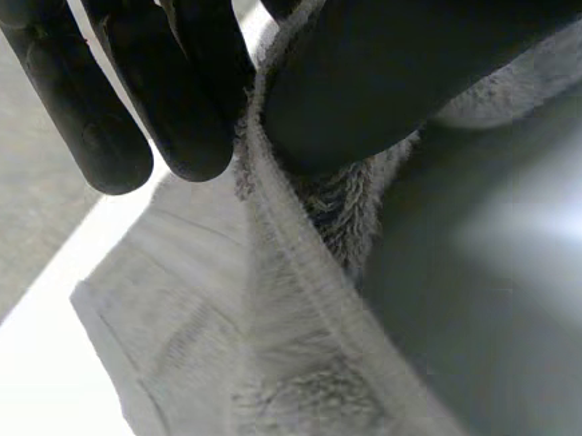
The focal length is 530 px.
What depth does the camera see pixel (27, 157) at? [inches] Around 23.8 inches.
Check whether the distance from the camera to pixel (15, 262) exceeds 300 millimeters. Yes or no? Yes
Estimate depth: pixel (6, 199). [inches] 23.7 inches, roughly.
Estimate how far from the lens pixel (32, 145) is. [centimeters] Approximately 60.4 centimeters.
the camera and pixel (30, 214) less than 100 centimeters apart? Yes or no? Yes
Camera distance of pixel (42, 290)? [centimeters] Close to 59.2 centimeters.
